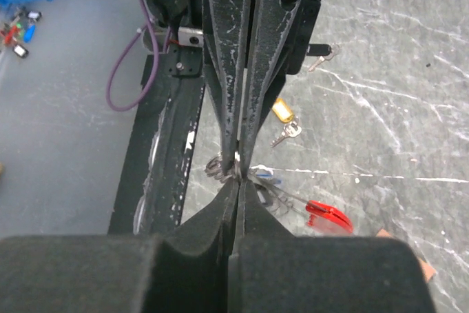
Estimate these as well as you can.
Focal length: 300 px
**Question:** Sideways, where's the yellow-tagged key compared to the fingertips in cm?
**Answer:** 5 to the right

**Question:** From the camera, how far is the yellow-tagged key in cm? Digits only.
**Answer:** 47

